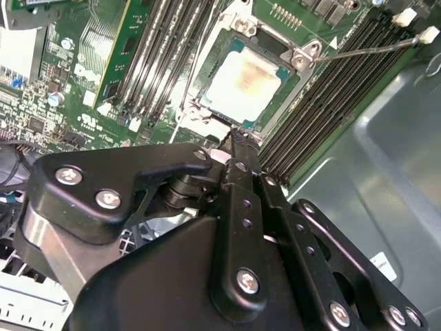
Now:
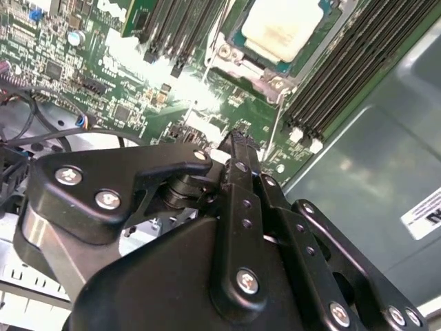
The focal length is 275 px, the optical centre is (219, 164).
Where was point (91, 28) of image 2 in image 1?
[69, 90]
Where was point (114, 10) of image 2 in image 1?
[89, 75]
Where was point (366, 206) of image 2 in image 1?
hidden
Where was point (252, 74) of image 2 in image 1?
[219, 131]
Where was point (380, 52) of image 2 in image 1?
[337, 111]
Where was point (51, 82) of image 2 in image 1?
[34, 134]
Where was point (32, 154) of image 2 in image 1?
[20, 194]
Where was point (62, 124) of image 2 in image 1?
hidden
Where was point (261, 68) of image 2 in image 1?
[228, 125]
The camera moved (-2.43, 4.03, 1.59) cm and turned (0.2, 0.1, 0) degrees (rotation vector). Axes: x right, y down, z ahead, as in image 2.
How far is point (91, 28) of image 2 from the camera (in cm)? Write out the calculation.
Match in image 1: (69, 90)
Lens distortion: small
Without the rotation = (69, 90) rotated by (-0.2, -0.1, 0) degrees = (69, 91)
Shift in y = 91 - 28 = 63 px
Pixels from centre = 91 - 164 = -73 px
Depth = (focal length * move down - pixels from centre * move ahead) / shift = (275 * 4.03 - (-73) * 1.59) / 63 = (1108.25 - (-116.07)) / 63 = 1224.32 / 63 = 19.4 cm
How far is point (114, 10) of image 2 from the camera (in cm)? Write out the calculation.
Match in image 1: (89, 75)
Lens distortion: small
Without the rotation = (89, 75) rotated by (-0.2, -0.1, 0) degrees = (89, 76)
Shift in y = 76 - 10 = 66 px
Pixels from centre = 76 - 164 = -88 px
Depth = (focal length * move down - pixels from centre * move ahead) / shift = (275 * 4.03 - (-88) * 1.59) / 66 = (1108.25 - (-139.92)) / 66 = 1248.17 / 66 = 18.9 cm
